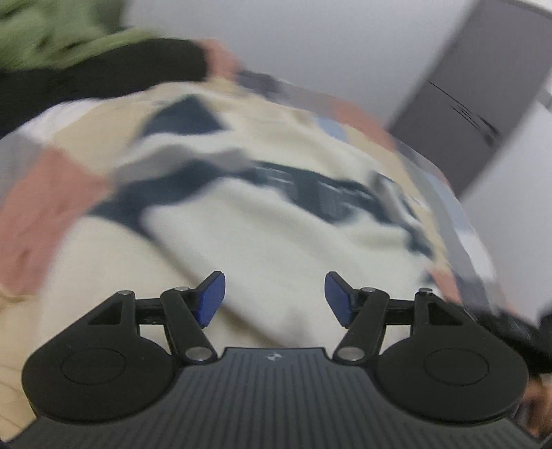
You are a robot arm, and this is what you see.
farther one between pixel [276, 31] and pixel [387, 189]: Pixel [276, 31].
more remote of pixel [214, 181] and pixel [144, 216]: Pixel [214, 181].
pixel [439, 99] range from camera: 134.3 centimetres.
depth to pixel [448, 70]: 125.6 centimetres.
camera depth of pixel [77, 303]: 13.0 centimetres.
